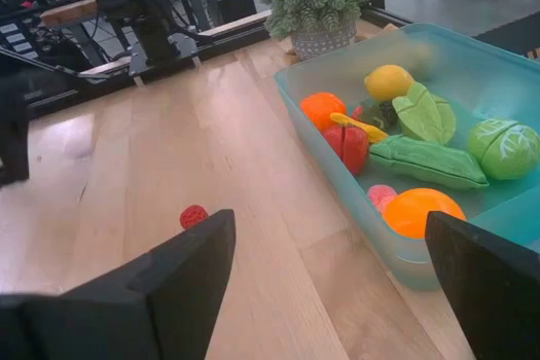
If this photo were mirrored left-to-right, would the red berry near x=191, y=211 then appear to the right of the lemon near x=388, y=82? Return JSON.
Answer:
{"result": "yes"}
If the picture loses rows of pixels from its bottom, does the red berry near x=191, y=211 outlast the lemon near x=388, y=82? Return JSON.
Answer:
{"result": "no"}
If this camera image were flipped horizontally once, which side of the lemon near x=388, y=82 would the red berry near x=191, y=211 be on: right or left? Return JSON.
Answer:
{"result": "right"}
